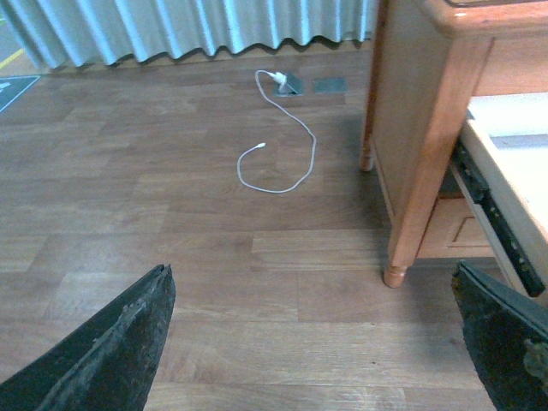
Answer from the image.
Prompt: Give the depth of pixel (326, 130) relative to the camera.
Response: It's roughly 43.3 in from the lens.

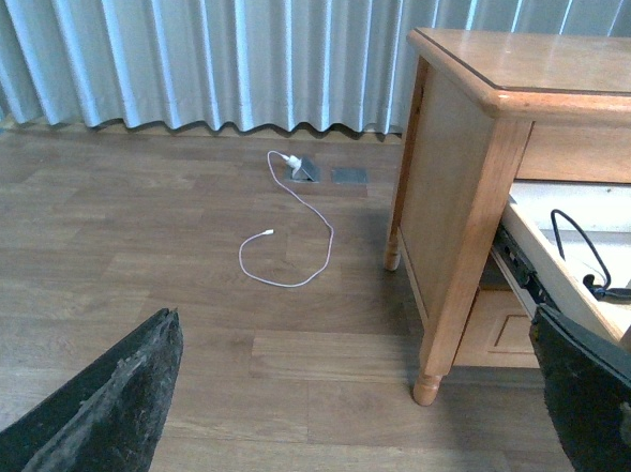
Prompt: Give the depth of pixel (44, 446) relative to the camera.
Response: It's roughly 2.4 in from the lens.

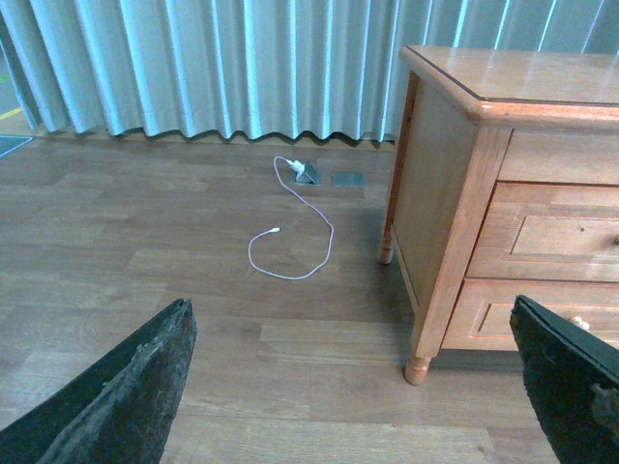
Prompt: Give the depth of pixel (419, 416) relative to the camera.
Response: It's roughly 25.7 in from the lens.

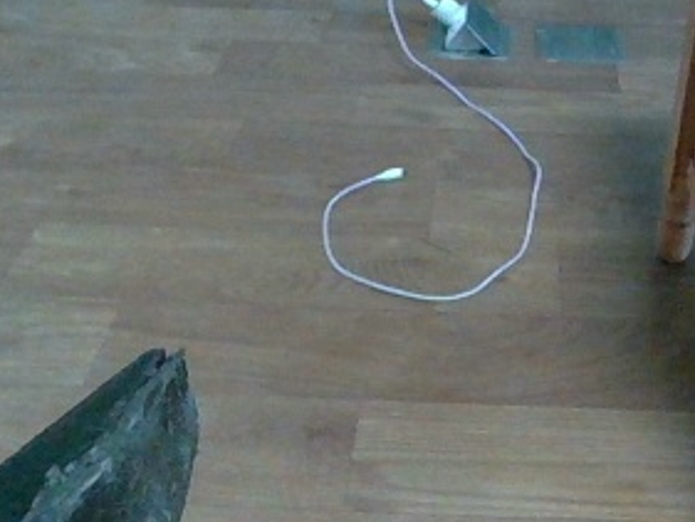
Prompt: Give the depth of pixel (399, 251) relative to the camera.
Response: It's roughly 40.2 in from the lens.

